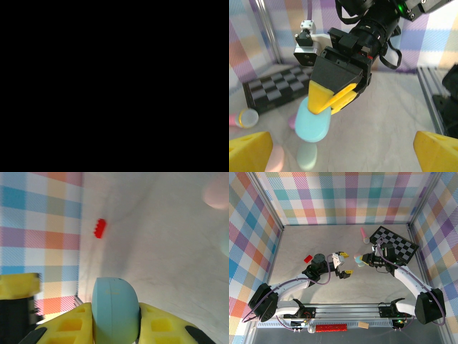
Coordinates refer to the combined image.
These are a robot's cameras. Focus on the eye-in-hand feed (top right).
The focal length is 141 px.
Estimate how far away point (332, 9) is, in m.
0.606
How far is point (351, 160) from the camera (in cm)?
30.8
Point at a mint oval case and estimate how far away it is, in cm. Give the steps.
Pixel: (307, 156)
Edges: (296, 155), (316, 157)
Size in the image = sqrt((316 - 296)^2 + (157 - 155)^2) = 20 px
True size ≈ 4.3 cm
Distance = focal length * true size / size in the image = 141 * 4.3 / 20 = 30.3 cm
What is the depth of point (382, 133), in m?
0.361
